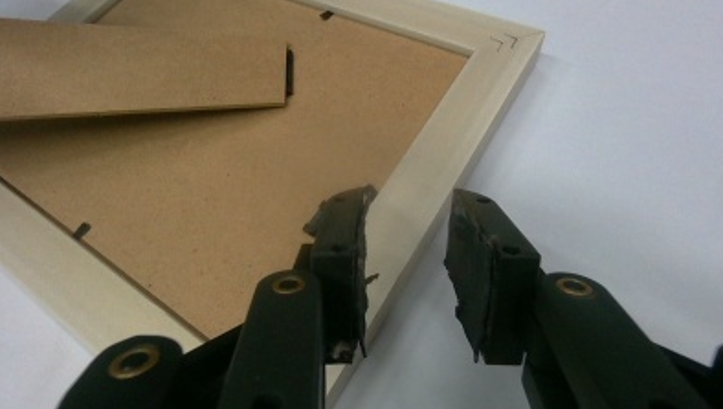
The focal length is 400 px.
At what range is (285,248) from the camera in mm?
143

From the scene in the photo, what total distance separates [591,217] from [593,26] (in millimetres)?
106

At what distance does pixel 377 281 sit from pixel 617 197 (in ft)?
0.325

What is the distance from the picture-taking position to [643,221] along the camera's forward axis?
146 mm

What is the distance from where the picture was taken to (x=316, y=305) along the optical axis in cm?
6.4

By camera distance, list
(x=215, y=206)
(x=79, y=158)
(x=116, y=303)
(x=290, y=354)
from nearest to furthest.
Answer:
(x=290, y=354)
(x=116, y=303)
(x=215, y=206)
(x=79, y=158)

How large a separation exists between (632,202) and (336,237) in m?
0.130

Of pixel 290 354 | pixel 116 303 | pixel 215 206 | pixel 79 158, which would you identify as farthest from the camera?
pixel 79 158

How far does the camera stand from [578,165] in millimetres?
160

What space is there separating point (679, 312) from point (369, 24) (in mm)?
173

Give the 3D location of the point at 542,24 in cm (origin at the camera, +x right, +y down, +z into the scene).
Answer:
(9.1, -9.1, 19.9)

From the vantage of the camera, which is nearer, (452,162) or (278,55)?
(452,162)

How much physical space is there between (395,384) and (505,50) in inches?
5.56

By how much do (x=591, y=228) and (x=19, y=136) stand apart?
25.8 centimetres

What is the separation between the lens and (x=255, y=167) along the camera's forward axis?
0.168 m

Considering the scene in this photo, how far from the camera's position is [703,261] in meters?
0.137

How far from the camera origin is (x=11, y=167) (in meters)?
0.184

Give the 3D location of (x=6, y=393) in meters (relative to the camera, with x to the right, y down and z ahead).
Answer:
(-0.134, 0.071, 0.152)

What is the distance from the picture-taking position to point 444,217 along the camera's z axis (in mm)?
151

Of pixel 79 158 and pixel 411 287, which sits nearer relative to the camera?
pixel 411 287

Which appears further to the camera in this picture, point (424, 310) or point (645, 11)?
point (645, 11)

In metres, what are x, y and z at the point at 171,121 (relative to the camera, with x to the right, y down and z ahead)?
(-0.088, -0.038, 0.186)

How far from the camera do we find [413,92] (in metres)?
0.173
